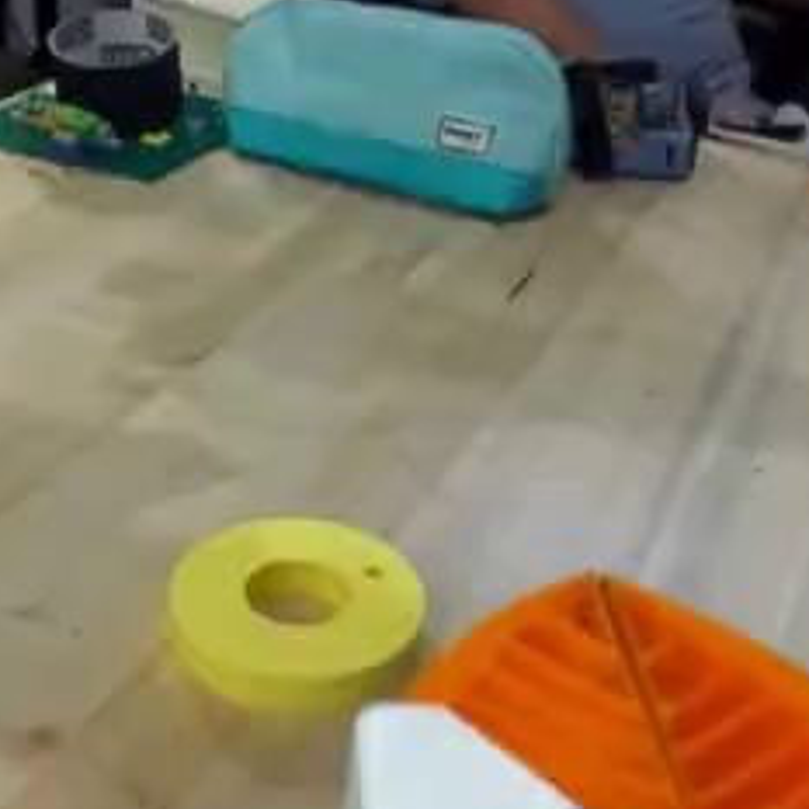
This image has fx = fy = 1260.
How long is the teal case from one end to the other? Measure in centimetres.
Approximately 22 cm.
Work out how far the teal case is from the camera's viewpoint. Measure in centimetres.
Approximately 76 cm.
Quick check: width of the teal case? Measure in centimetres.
Approximately 10 cm.
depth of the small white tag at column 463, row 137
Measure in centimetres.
Approximately 75 cm.
